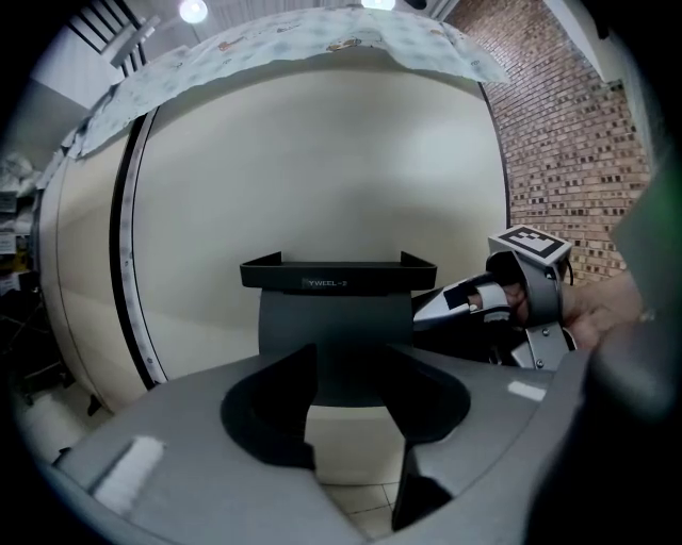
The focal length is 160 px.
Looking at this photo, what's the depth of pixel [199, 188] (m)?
0.215 meters
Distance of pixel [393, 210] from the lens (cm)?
21.5 centimeters
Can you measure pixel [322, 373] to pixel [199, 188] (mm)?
346 millimeters
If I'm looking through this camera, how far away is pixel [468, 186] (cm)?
20.6 centimeters
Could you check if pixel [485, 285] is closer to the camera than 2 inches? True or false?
false
